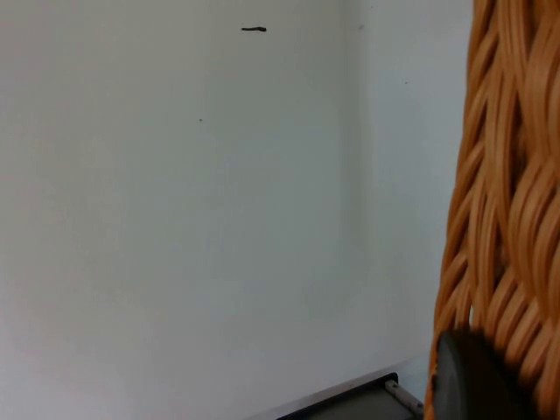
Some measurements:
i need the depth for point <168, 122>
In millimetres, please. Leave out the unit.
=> 289
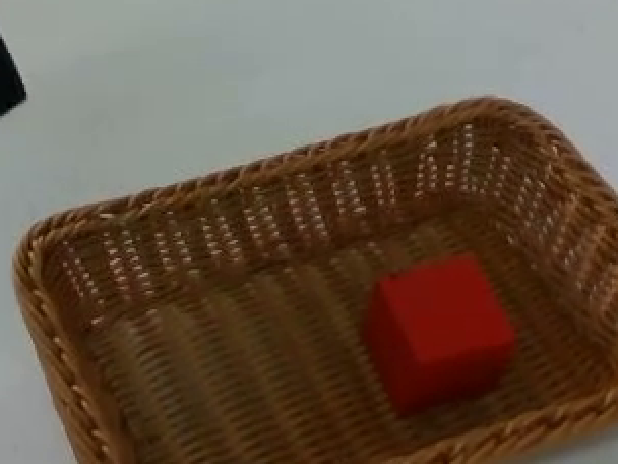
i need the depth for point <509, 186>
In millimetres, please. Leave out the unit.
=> 692
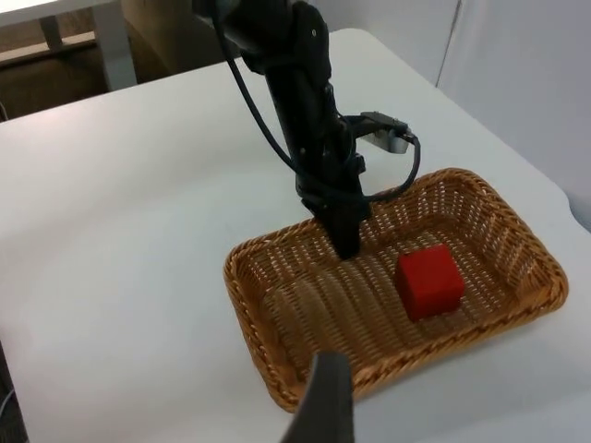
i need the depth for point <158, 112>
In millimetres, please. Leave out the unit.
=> 824
